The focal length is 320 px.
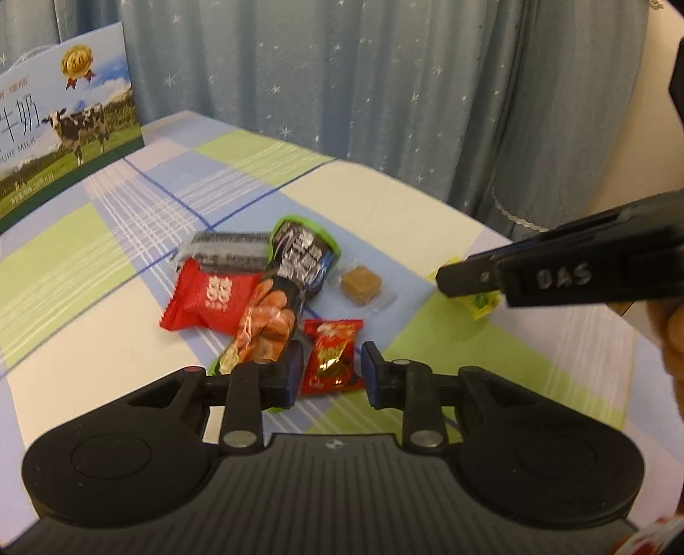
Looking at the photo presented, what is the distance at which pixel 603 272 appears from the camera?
0.066 m

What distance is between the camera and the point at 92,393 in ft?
0.468

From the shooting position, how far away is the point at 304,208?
275 millimetres

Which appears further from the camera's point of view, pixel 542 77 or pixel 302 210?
pixel 542 77

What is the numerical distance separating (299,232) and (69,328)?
7.34 inches

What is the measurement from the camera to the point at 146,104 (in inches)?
19.12

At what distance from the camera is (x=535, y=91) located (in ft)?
2.475

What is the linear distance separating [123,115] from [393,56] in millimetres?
733

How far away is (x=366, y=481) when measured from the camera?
4.8cm

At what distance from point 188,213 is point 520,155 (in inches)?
42.11

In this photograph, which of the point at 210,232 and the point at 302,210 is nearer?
the point at 210,232

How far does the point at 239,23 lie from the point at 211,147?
14.24 inches

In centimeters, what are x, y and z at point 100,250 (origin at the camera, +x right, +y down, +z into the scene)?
(-21.0, -1.8, 23.0)

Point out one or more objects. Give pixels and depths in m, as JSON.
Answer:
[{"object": "checked blue-green-cream tablecloth", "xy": [86, 308], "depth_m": 0.186}, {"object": "red square packet", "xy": [210, 301], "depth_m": 0.169}, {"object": "small shiny red candy wrapper", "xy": [334, 359], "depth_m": 0.157}, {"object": "grey striped packet", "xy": [227, 252], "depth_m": 0.201}]

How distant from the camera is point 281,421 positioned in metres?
0.148

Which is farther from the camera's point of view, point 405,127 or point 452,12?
point 405,127

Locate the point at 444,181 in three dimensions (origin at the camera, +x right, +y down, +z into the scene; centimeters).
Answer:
(37.8, -30.2, 101.7)

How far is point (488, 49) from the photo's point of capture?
2.572ft
